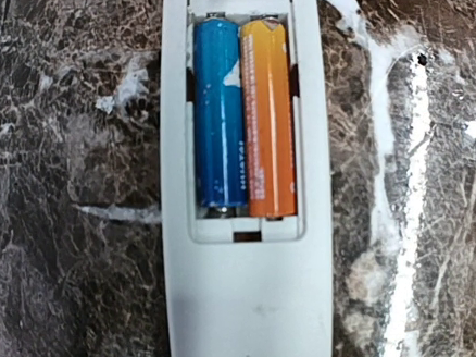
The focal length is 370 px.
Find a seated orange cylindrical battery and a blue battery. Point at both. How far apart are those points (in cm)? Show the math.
Seated orange cylindrical battery: at (263, 36), depth: about 7.5 cm
Blue battery: at (220, 133), depth: about 7.6 cm
Difference in the image plane: about 2.3 cm
Depth difference = 7.6 - 7.5 = 0.1 cm
Straight-line distance = sqrt(difference in the image plane^2 + depth difference^2) = sqrt(2.3^2 + 0.1^2) = 2.3 cm
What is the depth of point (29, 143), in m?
0.10
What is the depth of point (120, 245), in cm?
10.0
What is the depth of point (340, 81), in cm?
9.4
